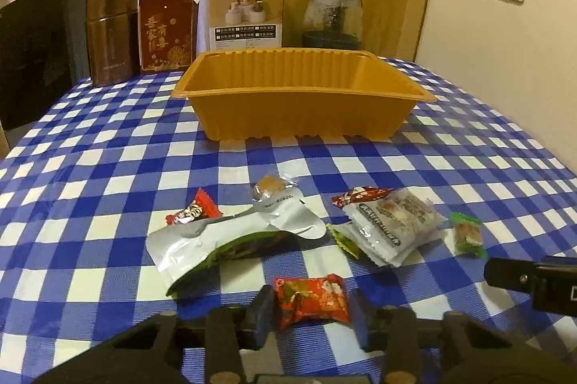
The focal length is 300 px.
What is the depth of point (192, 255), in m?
0.170
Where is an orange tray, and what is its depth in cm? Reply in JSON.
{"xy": [250, 93], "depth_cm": 25.8}
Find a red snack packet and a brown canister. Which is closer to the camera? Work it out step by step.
Red snack packet: at (304, 299), depth ≈ 15.3 cm
Brown canister: at (112, 11), depth ≈ 35.3 cm
Compare the depths: 15.3 < 35.3
Answer: red snack packet
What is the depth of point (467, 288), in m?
0.186
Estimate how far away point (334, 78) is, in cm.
43.7
